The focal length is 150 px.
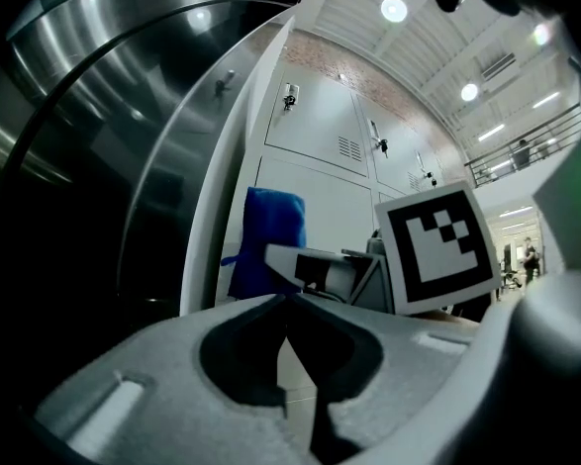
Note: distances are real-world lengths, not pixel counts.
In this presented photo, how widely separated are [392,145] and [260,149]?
0.461 meters

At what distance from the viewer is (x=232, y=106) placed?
5.27 inches

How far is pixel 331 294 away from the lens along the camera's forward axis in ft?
0.349

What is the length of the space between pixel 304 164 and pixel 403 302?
27.7cm

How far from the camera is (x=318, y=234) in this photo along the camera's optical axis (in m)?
0.260

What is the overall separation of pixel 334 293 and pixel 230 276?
0.156 m

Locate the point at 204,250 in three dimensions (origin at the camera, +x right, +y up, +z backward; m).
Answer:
(-0.126, -0.028, -0.201)

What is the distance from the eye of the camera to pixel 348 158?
32.3cm

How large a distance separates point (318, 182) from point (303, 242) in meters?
0.164

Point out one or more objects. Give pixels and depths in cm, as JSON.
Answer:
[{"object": "cloth", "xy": [272, 233], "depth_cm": 16.3}]

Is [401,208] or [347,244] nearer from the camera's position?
[401,208]

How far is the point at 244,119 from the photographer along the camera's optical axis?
26.4cm

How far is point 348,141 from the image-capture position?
338mm

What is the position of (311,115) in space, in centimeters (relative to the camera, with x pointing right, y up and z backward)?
(5.4, 29.8, -31.6)

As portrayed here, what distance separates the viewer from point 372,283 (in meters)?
0.077

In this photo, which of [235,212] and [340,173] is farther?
[340,173]

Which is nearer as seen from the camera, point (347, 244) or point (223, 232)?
point (223, 232)

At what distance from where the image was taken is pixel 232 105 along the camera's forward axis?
0.134m
